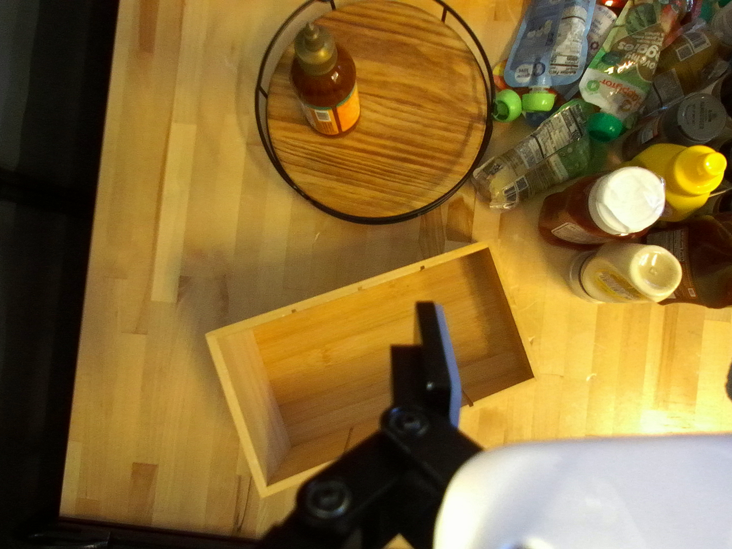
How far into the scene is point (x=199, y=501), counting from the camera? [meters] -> 0.573 meters
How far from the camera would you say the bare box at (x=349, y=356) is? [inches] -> 22.1 inches
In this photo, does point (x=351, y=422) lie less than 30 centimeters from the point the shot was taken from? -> No
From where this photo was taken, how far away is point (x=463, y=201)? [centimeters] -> 57.2 centimeters
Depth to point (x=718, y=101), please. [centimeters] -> 45.5 centimeters
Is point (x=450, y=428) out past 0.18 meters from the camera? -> No
